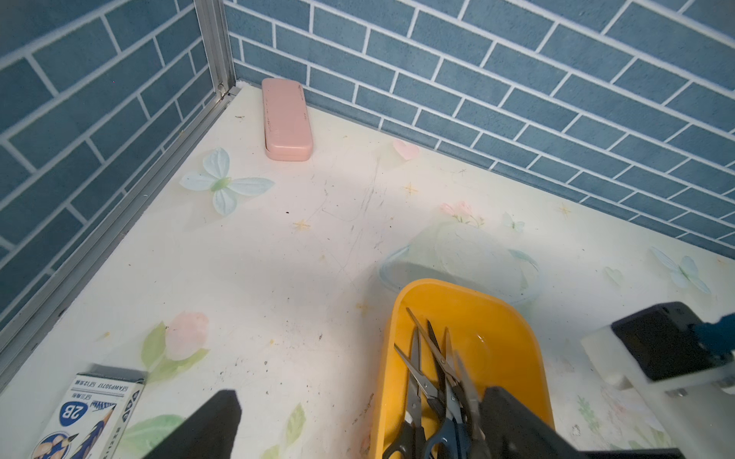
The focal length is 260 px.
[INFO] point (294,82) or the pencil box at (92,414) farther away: point (294,82)
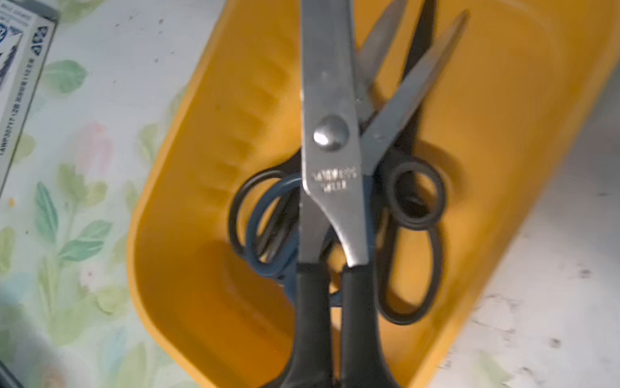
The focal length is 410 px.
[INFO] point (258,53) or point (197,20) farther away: point (197,20)
